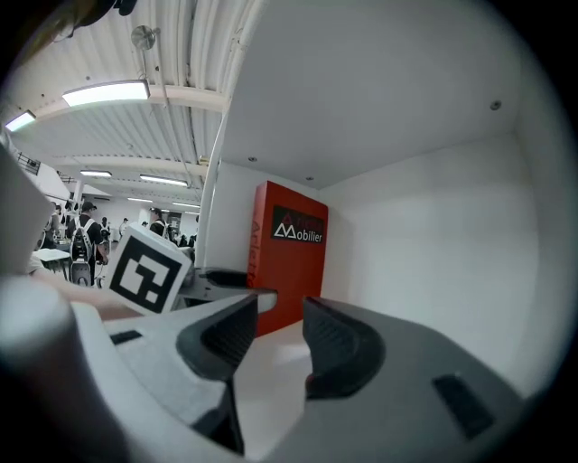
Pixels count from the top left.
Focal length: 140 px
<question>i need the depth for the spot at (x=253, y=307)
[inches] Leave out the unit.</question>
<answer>3.7</answer>
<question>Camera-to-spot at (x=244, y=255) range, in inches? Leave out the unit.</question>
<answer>9.8</answer>
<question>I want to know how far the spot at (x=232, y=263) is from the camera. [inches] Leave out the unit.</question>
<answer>9.4</answer>
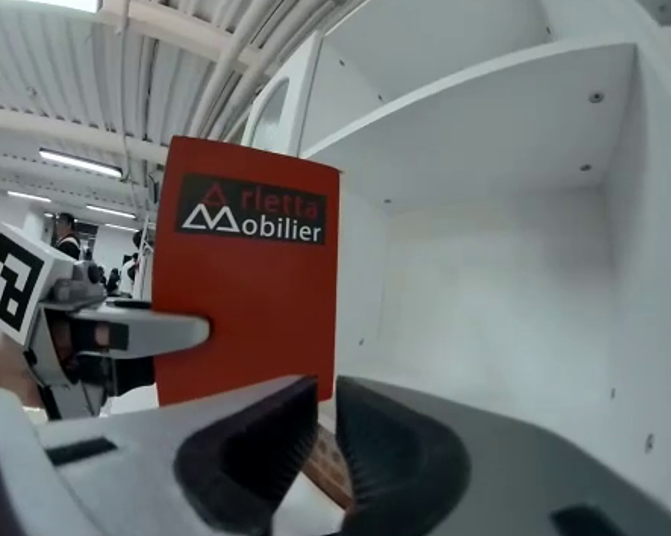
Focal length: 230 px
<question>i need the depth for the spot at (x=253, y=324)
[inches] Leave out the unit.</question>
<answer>7.5</answer>
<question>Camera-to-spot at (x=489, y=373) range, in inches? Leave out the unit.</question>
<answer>11.6</answer>
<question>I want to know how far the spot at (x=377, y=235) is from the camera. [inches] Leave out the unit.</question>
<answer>17.5</answer>
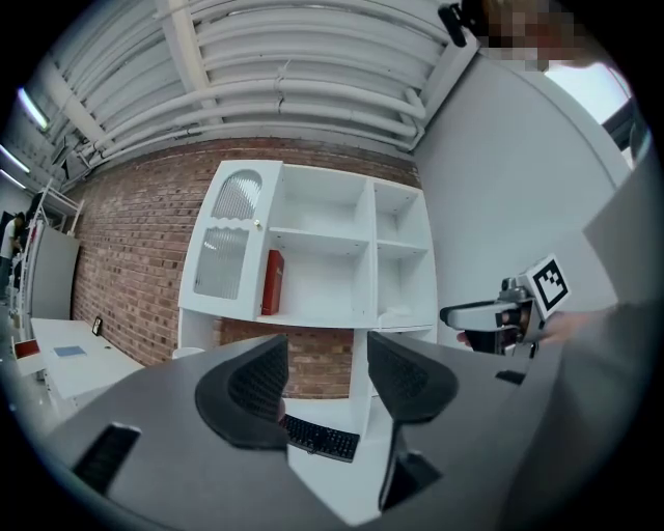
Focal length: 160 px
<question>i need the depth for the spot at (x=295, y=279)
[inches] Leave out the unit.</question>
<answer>29.8</answer>
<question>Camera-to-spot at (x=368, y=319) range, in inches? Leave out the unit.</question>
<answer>21.0</answer>
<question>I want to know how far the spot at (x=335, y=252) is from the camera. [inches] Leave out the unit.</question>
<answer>30.1</answer>
